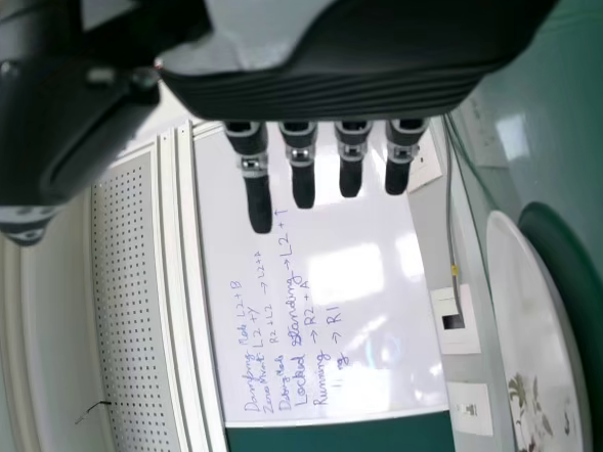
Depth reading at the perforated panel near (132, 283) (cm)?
96.0

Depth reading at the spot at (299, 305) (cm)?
75.2

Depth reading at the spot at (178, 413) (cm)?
84.7

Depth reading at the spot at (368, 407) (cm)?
66.6

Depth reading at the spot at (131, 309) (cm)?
95.1

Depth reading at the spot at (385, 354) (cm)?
66.1

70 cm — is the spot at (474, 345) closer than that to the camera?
yes

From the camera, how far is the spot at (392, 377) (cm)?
64.9

